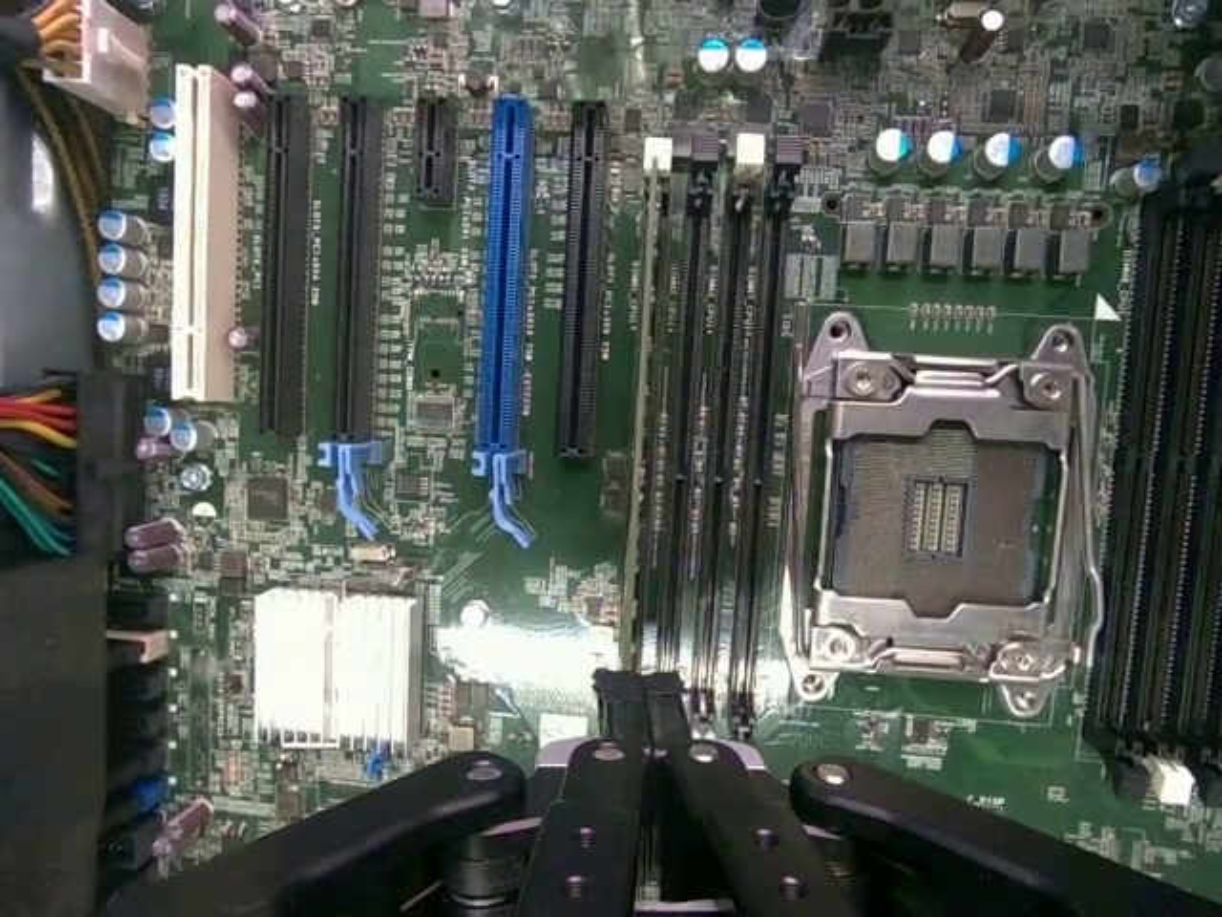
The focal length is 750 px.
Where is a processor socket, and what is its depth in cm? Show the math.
Location: (940, 562)
Opposite edges: (938, 676), (955, 360)
Apparent size = √((955 - 938)² + (676 - 360)²) = 316 px
Actual size ≈ 8.3 cm
Depth = focal length · actual size / apparent size = 750 · 8.3 / 316 = 19.7 cm
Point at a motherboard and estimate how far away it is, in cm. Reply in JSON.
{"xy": [753, 348], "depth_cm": 19.7}
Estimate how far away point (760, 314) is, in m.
0.196
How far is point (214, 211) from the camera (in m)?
0.196
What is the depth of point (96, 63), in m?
0.186
